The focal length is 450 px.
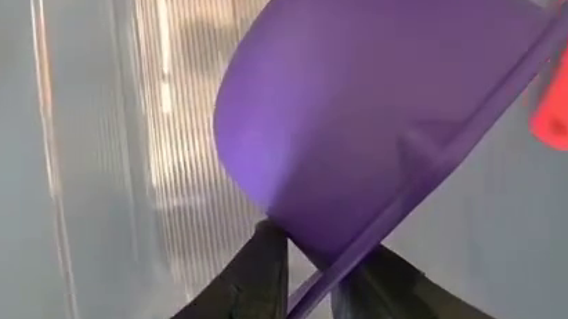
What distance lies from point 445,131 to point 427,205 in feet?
0.71

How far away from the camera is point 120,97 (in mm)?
262

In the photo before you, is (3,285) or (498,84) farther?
(3,285)

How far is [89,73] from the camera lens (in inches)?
10.25

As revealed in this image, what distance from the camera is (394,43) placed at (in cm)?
8.1

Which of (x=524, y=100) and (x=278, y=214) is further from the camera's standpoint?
(x=524, y=100)

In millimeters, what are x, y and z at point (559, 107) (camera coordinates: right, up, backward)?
(170, 33, -282)

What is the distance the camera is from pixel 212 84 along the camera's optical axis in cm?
26.8

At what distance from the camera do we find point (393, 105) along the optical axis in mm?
79

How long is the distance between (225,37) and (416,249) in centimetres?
17.4

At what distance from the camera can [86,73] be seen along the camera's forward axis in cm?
26.0

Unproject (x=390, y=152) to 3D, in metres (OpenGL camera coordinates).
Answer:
(0.018, 0.001, -0.079)

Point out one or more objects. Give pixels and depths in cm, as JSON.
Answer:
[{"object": "purple measuring cup", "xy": [375, 87], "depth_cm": 8.0}]

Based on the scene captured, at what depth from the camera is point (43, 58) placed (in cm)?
25.8

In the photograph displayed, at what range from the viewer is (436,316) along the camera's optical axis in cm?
6.2

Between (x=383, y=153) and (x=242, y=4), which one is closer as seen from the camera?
(x=383, y=153)

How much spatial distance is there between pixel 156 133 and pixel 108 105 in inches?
1.29
